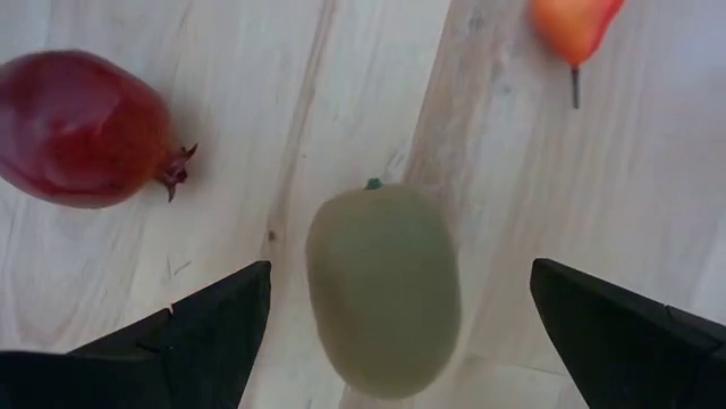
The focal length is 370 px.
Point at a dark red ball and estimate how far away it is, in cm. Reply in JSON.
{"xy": [79, 127], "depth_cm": 9.7}
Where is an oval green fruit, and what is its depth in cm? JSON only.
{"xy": [385, 288], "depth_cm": 10.4}
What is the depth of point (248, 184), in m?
0.142
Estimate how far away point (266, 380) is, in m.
0.151
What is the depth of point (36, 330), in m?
0.142
